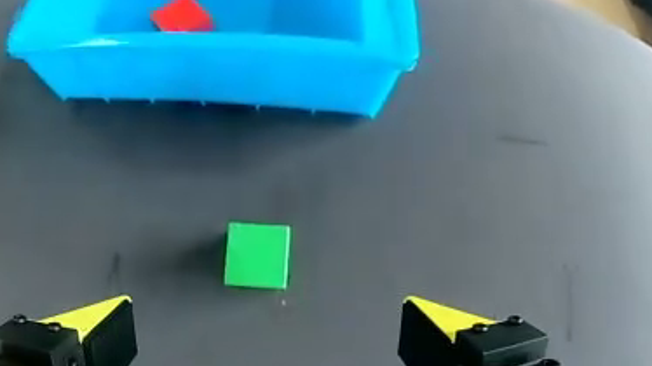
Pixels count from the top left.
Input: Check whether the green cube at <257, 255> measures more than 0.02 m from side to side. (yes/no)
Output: Yes
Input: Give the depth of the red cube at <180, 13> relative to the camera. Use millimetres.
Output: 213 mm
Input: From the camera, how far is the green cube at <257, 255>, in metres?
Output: 0.172 m
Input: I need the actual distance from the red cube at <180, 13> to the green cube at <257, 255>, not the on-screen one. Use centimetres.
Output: 15.6 cm
